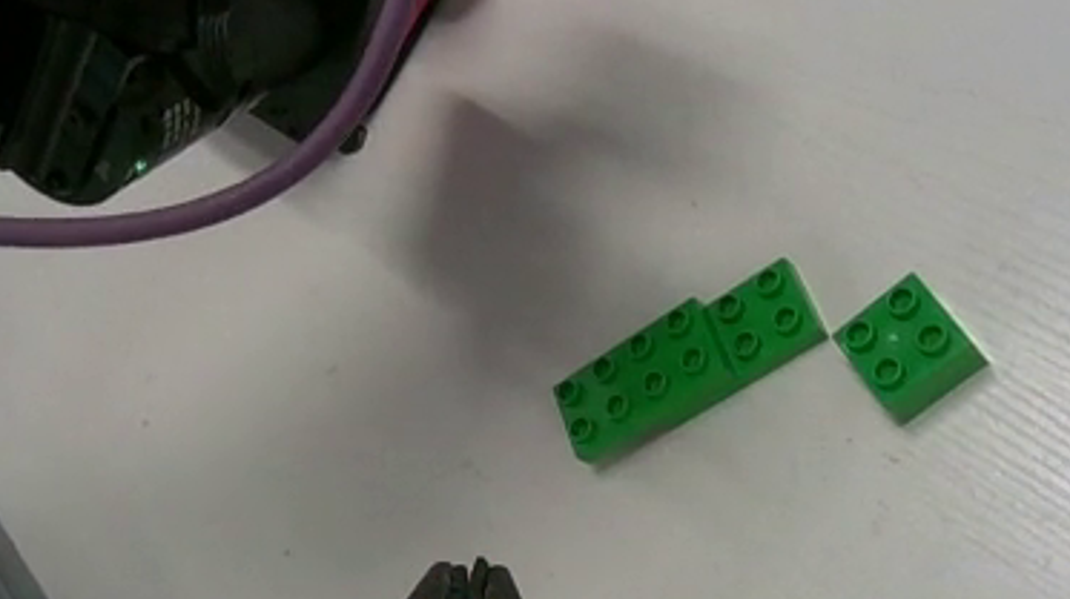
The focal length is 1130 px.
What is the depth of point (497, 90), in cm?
50.0
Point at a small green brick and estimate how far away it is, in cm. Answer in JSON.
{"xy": [905, 345], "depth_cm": 34.0}
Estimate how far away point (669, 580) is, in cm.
39.0
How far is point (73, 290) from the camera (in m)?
0.680
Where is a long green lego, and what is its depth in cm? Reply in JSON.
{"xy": [701, 353], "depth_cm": 37.8}
